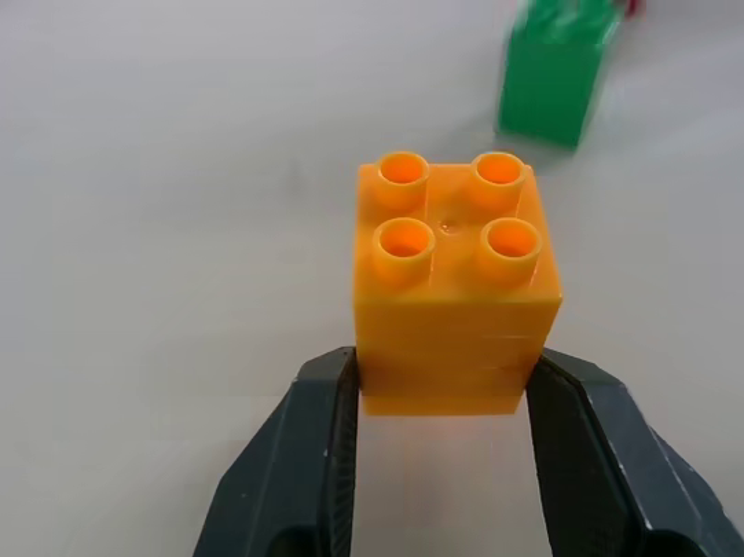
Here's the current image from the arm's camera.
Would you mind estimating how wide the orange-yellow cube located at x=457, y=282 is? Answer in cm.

Around 3.2 cm, I'd say.

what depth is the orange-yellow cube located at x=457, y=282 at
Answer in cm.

Roughly 8.6 cm.

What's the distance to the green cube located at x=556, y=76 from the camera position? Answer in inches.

Close to 7.2 in.

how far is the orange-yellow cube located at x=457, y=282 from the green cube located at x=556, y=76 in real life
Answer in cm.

Roughly 13.1 cm.

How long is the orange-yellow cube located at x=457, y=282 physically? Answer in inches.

Roughly 1.8 in at its longest.

